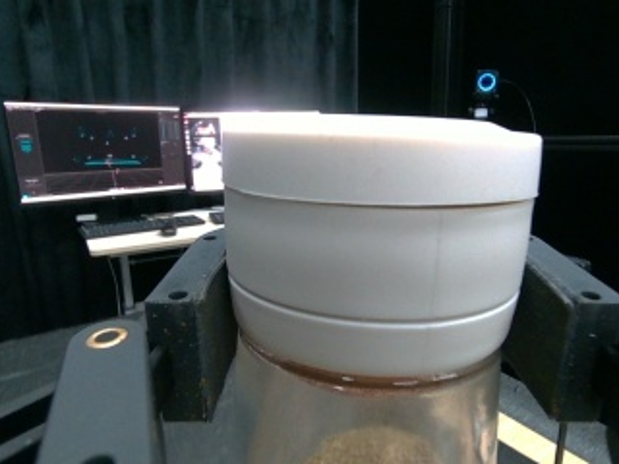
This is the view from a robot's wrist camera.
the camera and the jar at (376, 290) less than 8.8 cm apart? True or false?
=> True.
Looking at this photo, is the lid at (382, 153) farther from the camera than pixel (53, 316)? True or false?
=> False.
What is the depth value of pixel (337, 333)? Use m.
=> About 0.06 m.
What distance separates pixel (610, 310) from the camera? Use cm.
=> About 7 cm.
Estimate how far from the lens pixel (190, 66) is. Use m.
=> About 1.83 m.
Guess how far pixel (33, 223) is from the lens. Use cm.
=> About 162 cm.
